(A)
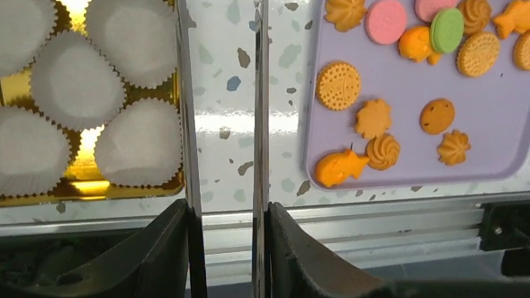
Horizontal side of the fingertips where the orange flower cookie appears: right
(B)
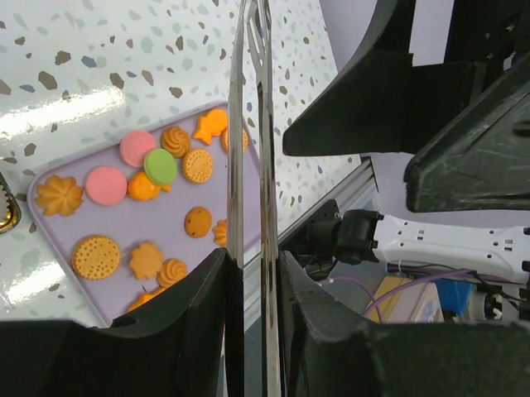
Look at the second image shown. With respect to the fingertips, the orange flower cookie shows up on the left side of the frame.
